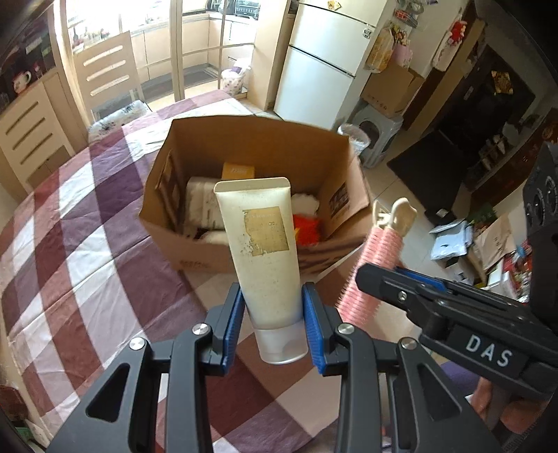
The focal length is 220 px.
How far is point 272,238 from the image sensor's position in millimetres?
111

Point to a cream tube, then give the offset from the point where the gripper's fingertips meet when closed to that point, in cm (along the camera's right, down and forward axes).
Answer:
(265, 258), offset (-0.4, -2.2, -2.3)

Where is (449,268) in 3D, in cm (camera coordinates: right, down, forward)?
(143.5, 28.5, 130.8)

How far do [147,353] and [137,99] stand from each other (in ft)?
5.186

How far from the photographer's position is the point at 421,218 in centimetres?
146.9

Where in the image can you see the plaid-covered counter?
(70, 216)

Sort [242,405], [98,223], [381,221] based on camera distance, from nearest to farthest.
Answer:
1. [381,221]
2. [242,405]
3. [98,223]

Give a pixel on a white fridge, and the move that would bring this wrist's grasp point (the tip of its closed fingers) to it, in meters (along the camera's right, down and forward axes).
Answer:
[324, 59], offset (0.320, -1.121, 0.856)

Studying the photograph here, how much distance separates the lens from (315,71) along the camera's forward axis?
1099 millimetres

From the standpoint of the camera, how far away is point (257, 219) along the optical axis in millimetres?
112

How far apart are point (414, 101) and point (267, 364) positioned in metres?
2.732

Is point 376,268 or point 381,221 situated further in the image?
point 381,221

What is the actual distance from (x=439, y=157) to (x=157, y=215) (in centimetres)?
300.6

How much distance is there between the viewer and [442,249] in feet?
4.100

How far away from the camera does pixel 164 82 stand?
58.18 inches

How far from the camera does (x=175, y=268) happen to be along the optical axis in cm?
29.5

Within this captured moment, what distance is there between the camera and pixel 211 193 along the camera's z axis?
0.245 m

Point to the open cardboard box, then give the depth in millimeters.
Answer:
(251,139), 254 millimeters

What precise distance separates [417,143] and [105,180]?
2832mm

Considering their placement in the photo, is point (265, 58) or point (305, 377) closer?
point (305, 377)

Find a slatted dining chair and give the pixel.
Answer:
(108, 73)

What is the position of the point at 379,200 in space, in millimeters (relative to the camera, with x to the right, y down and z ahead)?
(788, -246, 1443)
